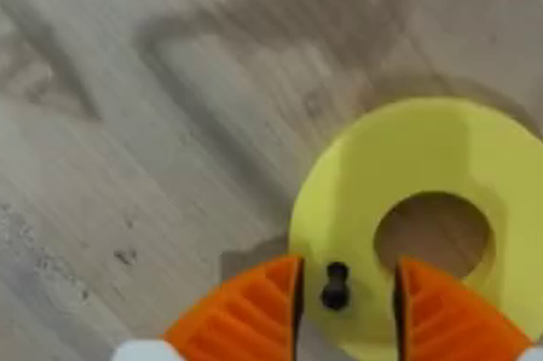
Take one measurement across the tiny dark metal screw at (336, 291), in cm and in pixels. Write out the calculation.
Physical size ≈ 1.5 cm
Edges: (331, 310), (344, 264)
Size in pixels = sqrt((344 - 331)^2 + (310 - 264)^2) = 48 px
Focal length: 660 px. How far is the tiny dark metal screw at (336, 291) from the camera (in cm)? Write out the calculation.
Distance from the camera = focal length * physical size / size in pixels = 660 * 1.5 / 48 = 20.6 cm
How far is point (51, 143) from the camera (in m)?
0.217
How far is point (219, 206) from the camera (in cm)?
22.1
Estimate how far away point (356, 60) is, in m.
0.206
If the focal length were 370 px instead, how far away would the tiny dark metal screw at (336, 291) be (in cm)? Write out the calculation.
Distance from the camera = focal length * physical size / size in pixels = 370 * 1.5 / 48 = 11.6 cm
